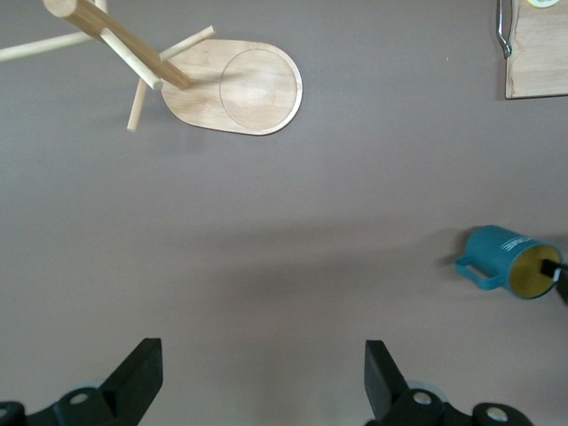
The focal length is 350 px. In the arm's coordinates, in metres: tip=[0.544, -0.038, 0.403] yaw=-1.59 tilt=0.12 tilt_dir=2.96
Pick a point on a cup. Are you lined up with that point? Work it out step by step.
Cup: pixel (501, 257)
Spot straight below the gripper: (285, 202)
Gap right in the image ≈ 0.303 m
Gap up in the image ≈ -0.065 m
Image right, in the arm's axes = (cos(yaw), sin(yaw)) = (cos(-1.59), sin(-1.59)) = (-0.019, -1.000)
Image up, in the arm's axes = (-sin(yaw), cos(yaw)) = (1.000, -0.019)
Move = gap right * image right + gap up * image up = 0.303 * (-0.019, -1.000) + (-0.065) * (1.000, -0.019) = (-0.071, -0.302) m
New position = tip + move = (0.544, -0.038) + (-0.071, -0.302) = (0.473, -0.340) m
Distance to move = sqrt((-0.071)^2 + (-0.302)^2) = 0.310 m
Lined up (within 0.02 m)? 0.310 >= 0.02, so no
